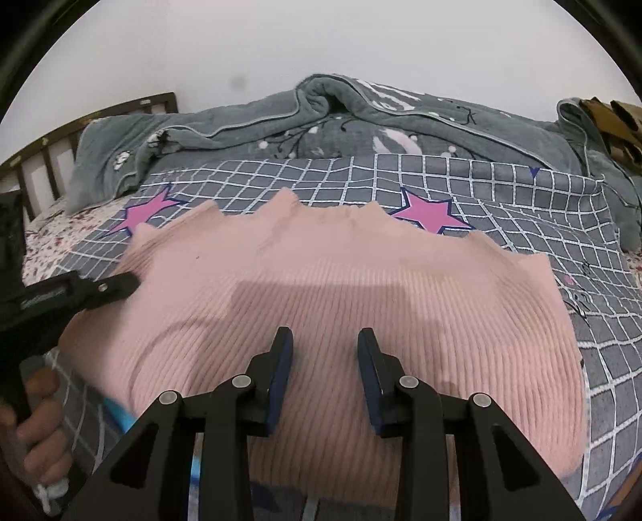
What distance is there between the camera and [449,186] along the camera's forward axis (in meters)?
0.365

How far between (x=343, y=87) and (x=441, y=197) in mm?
294

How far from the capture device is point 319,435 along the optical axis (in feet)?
0.272

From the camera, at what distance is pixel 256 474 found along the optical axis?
69mm

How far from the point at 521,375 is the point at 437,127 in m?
0.449

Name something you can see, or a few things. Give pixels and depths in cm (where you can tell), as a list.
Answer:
- grey checked bedspread [522, 192]: 31.7 cm
- wooden headboard [77, 130]
- pink ribbed sweater [341, 305]: 14.4 cm
- rumpled grey blanket [321, 120]: 44.0 cm

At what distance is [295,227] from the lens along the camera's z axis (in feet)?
0.781

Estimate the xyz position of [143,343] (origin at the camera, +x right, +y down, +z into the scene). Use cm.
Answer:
(-11.0, 4.2, 11.5)

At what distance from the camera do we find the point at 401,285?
156mm

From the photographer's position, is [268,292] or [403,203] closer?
[268,292]

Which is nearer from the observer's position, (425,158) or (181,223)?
(181,223)

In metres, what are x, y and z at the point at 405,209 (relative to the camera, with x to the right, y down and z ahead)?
(0.106, -0.085, 0.312)

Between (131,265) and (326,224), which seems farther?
(326,224)

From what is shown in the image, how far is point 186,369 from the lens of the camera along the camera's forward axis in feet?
0.342

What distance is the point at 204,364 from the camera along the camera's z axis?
108mm

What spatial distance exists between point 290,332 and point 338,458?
0.200ft

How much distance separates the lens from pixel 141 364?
0.340ft

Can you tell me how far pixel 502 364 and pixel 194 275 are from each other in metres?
0.204
